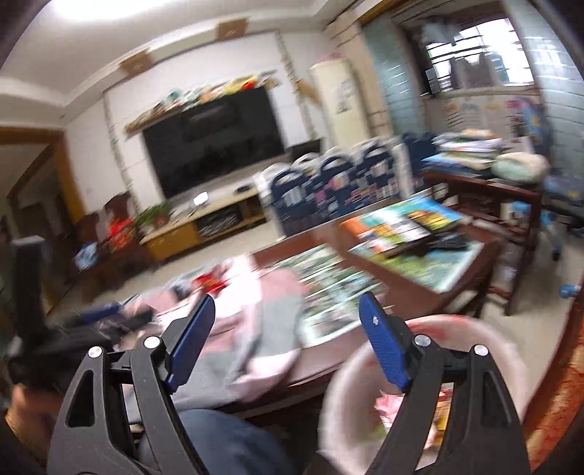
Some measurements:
lens-to-point column 355, row 287 distance:
1.5 ft
point column 355, row 287 → point column 175, row 229 length:
7.4 ft
depth to point column 175, row 229:
7.3 ft
distance camera to point column 127, row 261:
8.0 ft
